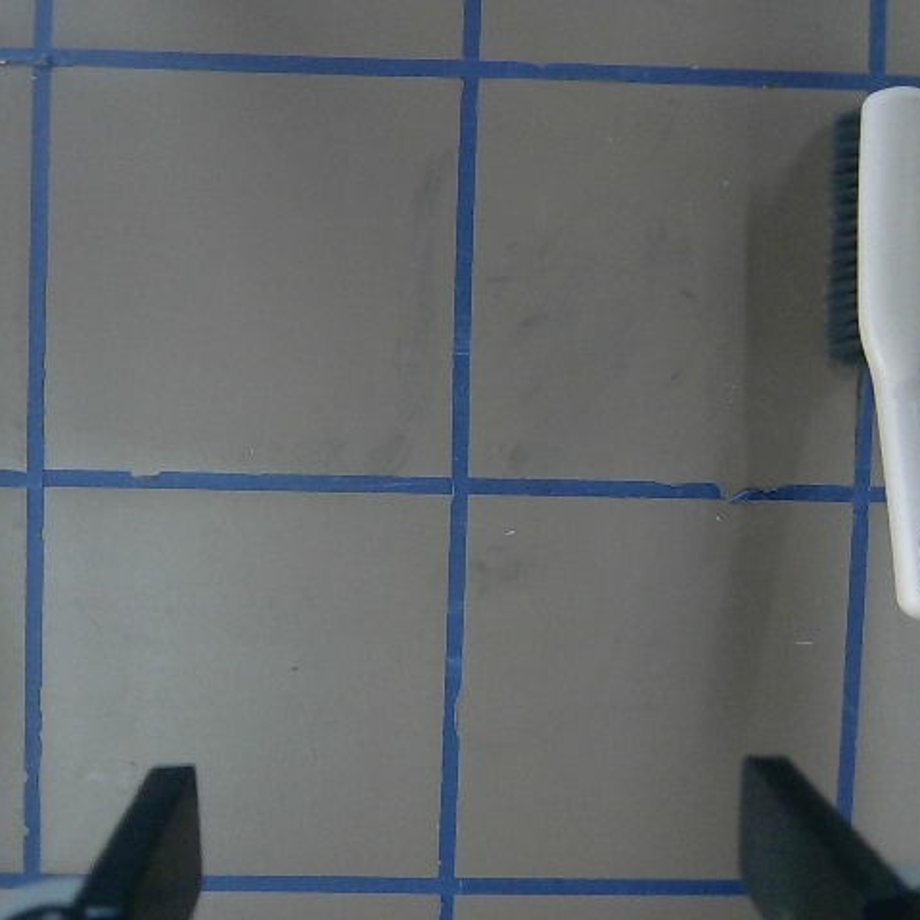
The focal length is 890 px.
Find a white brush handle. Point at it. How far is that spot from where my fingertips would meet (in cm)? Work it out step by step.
Where the fingertips would meet: at (465, 783), depth ≈ 16.0 cm
White brush handle: at (899, 115), depth ≈ 45.6 cm
Forward = object depth − fingertip depth = 45.6 − 16.0 = 29.6 cm
Right of the fingertips ≈ 24.6 cm
Down from the fingertips ≈ -23.7 cm
Distance = √(forward² + right² + down²) = √(29.6² + 24.6² + (-23.7)²) = 45.2 cm
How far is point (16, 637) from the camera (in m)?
0.511
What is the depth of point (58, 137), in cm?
49.7
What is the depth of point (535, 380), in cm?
51.0
